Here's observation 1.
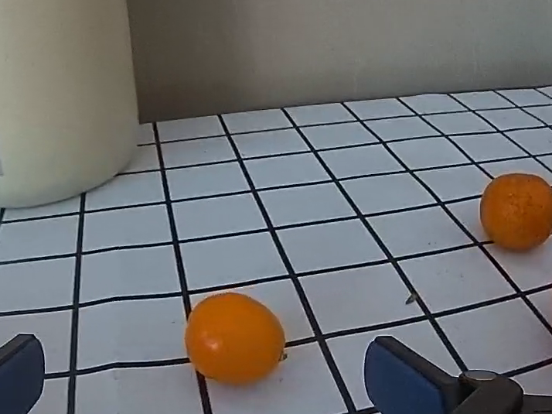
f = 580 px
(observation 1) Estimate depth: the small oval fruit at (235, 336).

18.5 cm

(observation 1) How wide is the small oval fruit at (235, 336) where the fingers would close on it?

3.4 cm

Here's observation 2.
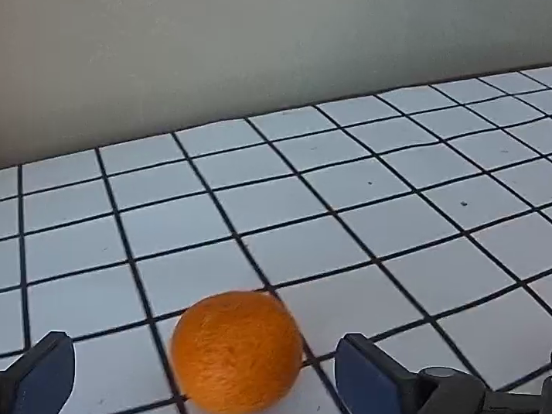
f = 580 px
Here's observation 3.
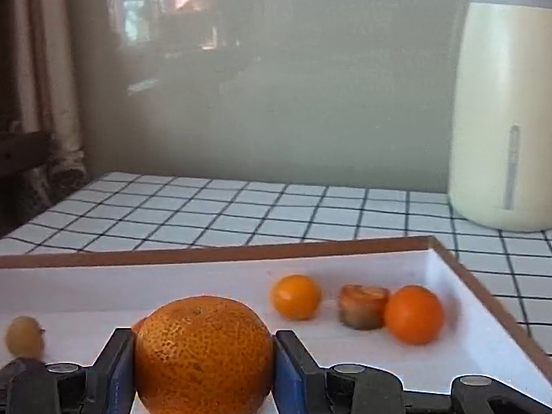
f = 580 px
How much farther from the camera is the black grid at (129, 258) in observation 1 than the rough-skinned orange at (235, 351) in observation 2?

11.1 cm

